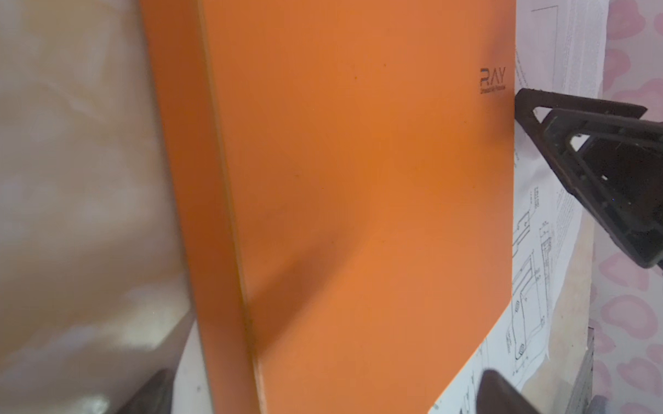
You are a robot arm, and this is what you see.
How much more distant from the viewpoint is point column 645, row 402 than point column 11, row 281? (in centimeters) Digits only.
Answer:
58.6
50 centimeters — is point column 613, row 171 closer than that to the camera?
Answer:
Yes
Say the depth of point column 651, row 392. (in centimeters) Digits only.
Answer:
64.5
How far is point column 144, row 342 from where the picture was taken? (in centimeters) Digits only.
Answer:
9.0
